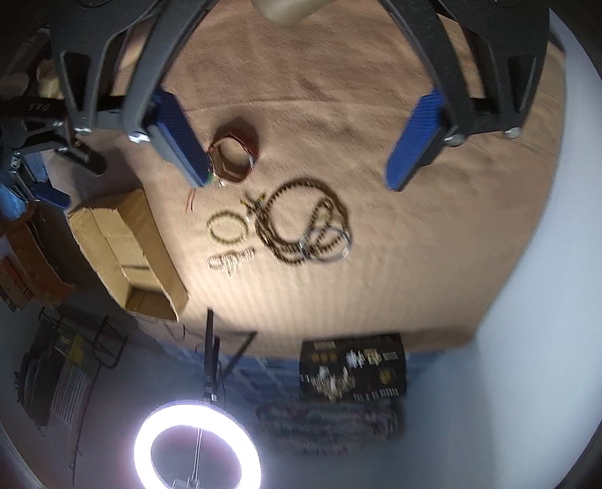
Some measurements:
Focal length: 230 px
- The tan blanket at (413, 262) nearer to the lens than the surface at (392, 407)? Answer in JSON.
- {"result": true}
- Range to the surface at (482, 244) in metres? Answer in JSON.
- {"result_m": 0.300}
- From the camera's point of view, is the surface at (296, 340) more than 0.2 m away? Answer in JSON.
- {"result": true}
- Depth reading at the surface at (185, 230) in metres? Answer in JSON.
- {"result_m": 0.326}
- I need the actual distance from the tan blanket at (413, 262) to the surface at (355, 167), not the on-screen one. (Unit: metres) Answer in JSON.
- {"result_m": 0.187}
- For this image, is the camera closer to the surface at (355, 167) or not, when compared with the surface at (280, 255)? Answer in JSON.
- {"result": true}
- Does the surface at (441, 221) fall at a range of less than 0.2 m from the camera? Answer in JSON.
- {"result": false}
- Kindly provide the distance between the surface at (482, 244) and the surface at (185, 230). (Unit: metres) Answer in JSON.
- {"result_m": 0.482}
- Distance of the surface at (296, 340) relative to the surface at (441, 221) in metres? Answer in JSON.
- {"result_m": 0.412}
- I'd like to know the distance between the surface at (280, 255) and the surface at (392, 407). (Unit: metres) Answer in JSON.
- {"result_m": 1.066}
